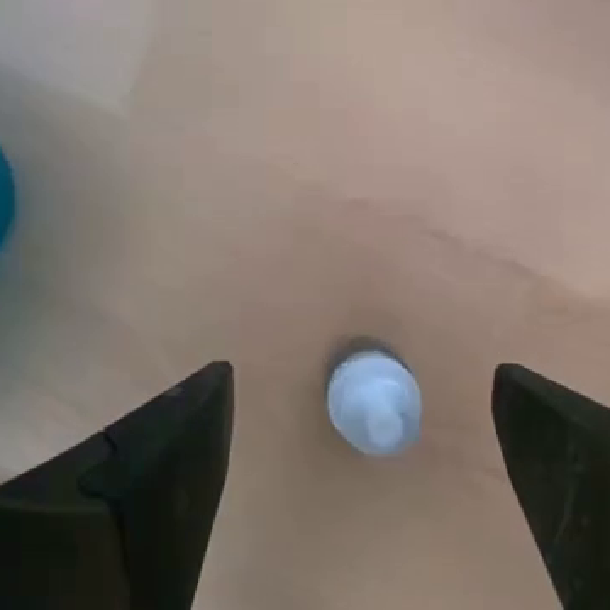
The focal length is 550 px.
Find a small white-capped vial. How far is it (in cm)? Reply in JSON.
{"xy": [373, 402], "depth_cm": 10.9}
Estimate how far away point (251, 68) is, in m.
0.132
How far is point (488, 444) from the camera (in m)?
0.136
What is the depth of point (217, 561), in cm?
13.8
